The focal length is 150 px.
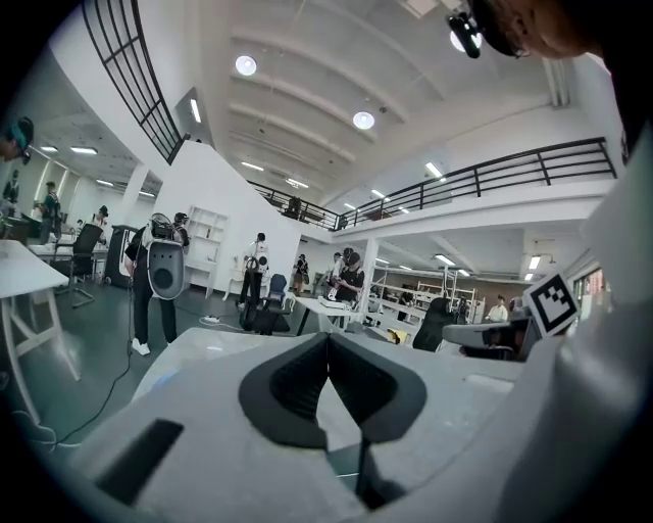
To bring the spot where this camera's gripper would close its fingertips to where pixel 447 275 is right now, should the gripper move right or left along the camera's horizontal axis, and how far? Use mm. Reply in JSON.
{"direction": "right", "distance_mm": 2218}

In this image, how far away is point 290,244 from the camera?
4.138 metres

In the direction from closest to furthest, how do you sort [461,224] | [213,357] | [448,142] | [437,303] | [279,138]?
1. [213,357]
2. [437,303]
3. [461,224]
4. [448,142]
5. [279,138]

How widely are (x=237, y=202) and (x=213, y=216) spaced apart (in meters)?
0.652

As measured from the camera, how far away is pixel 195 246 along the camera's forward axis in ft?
9.486

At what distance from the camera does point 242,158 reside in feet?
21.399

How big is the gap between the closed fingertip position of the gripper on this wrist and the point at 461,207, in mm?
3249

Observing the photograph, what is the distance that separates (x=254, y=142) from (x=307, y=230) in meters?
4.776

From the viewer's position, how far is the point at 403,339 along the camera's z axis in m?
1.646

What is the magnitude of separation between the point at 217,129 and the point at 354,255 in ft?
22.272

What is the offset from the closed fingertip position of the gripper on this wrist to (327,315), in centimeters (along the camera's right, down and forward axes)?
(-0.3, 54.9, 142.4)

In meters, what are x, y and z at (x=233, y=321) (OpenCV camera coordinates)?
(-1.544, 1.065, 2.212)

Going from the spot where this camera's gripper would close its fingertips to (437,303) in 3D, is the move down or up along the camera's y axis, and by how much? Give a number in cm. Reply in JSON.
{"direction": "down", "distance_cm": 49.0}

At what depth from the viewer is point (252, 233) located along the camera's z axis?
11.808ft

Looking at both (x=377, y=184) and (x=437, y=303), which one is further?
(x=377, y=184)

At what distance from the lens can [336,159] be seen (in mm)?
6280

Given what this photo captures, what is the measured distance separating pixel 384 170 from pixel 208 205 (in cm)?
549.8

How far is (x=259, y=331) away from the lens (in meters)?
1.535

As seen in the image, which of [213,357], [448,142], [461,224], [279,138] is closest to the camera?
[213,357]

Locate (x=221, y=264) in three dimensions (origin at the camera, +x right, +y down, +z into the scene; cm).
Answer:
(-246.2, 16.7, 321.9)

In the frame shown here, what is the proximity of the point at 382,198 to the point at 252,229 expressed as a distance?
12.765ft

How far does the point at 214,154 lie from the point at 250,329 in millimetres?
4265

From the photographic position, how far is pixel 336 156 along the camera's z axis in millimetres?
6108

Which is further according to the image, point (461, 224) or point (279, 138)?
point (279, 138)

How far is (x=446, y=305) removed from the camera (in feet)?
4.401

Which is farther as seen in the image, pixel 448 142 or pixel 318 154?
pixel 318 154

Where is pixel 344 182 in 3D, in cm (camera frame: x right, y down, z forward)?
(84.5, -355.0, 686.7)
